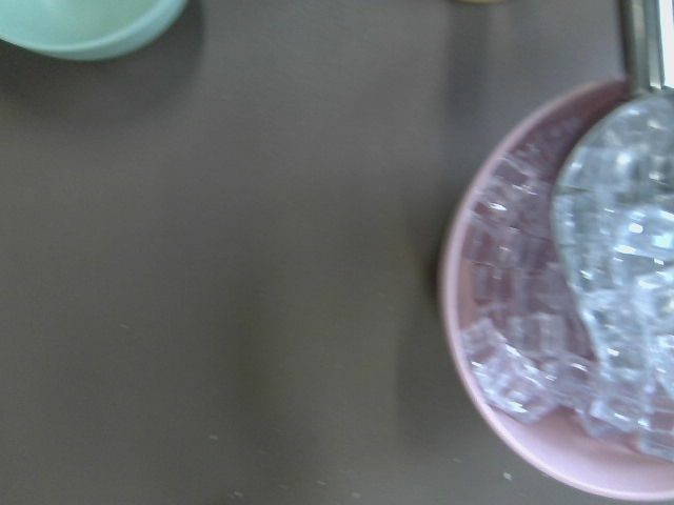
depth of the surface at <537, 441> ~247 millimeters
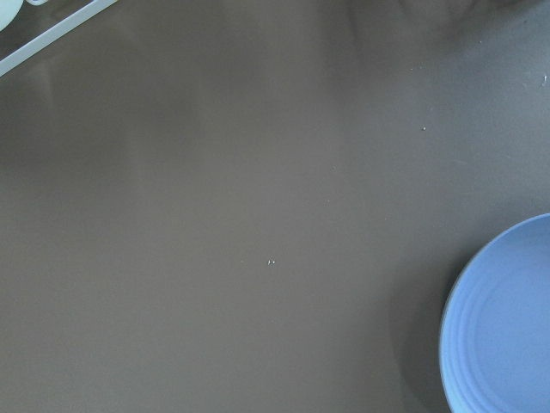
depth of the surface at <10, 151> ~323 millimeters
